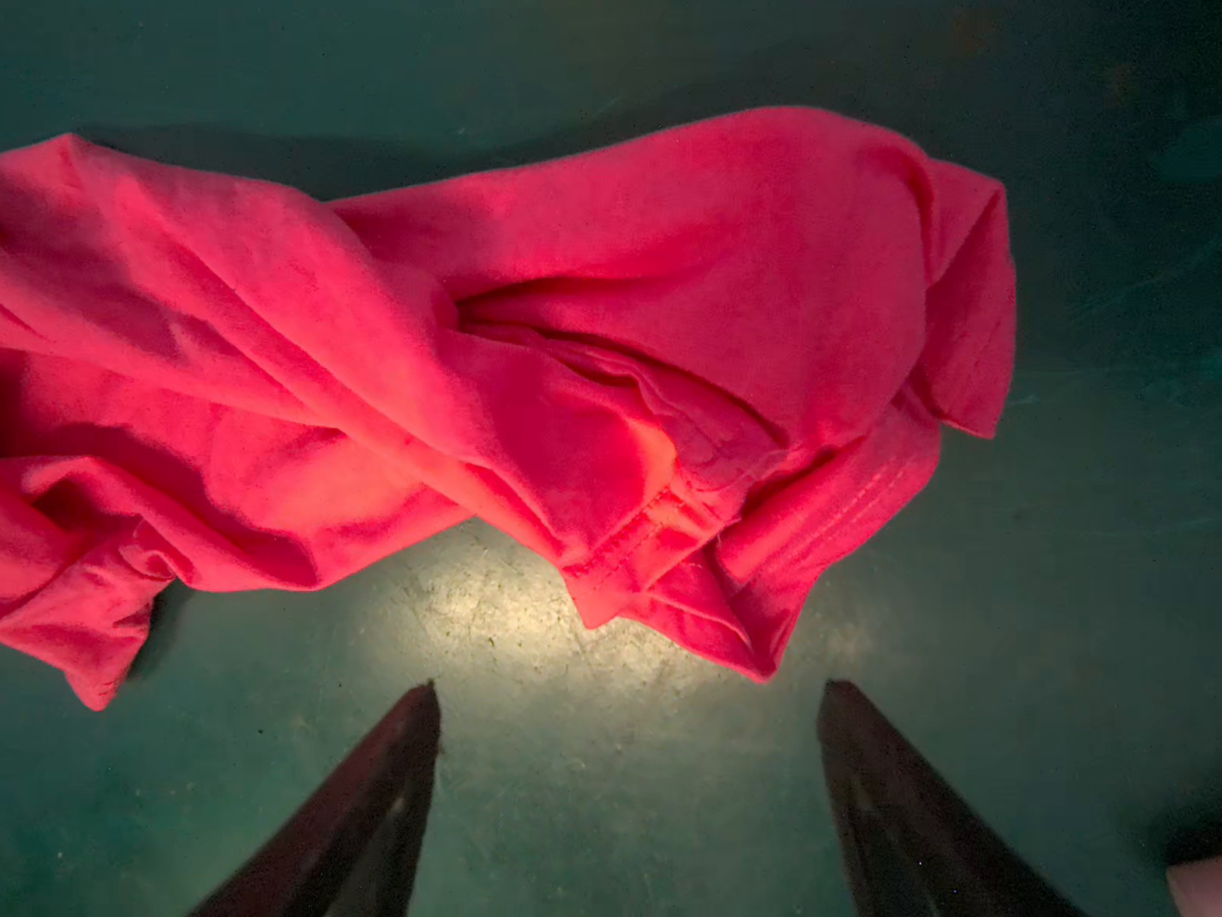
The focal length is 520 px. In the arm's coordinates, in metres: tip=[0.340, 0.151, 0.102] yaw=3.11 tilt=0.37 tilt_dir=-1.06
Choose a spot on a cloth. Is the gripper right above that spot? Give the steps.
Cloth: pixel (651, 350)
Spot straight below the gripper: (651, 577)
Offset right in the picture ~ 0.000 m
Offset up in the picture ~ 0.063 m
Picture right, in the arm's axes = (cos(yaw), sin(yaw)) = (cos(3.11), sin(3.11)) = (-1.000, 0.032)
Picture up, in the arm's axes = (-sin(yaw), cos(yaw)) = (-0.032, -1.000)
Move = offset right * picture right + offset up * picture up = 0.000 * (-1.000, 0.032) + 0.063 * (-0.032, -1.000) = (-0.002, -0.063) m
Goal = tip + move = (0.340, 0.151) + (-0.002, -0.063) = (0.338, 0.088) m
Length of the move = sqrt((-0.002)**2 + (-0.063)**2) = 0.063 m
Lined up (within 0.02 m)? 0.063 >= 0.02, so no
